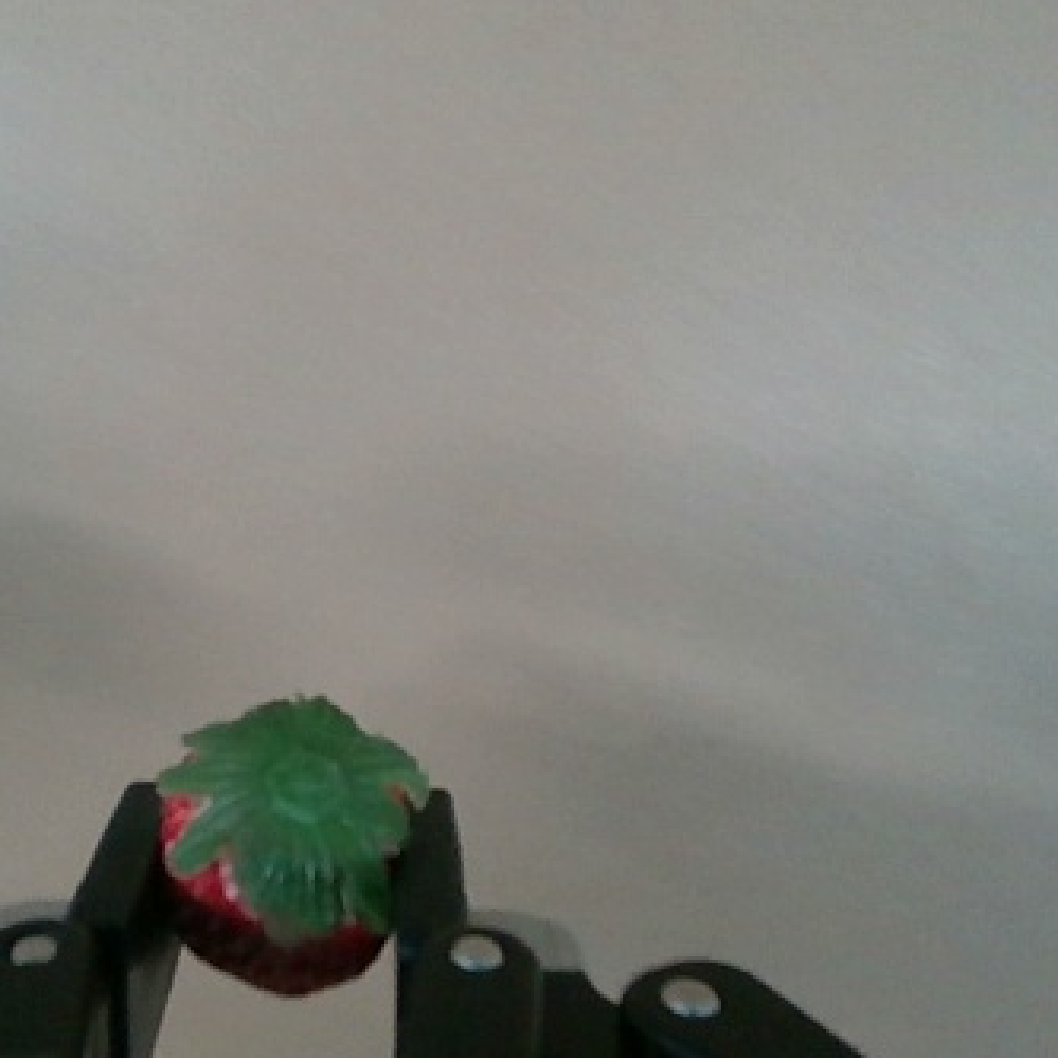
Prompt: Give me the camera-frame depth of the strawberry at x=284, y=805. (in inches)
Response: approximately 5.4 inches

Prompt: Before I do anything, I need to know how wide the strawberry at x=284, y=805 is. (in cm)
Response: approximately 2.8 centimeters

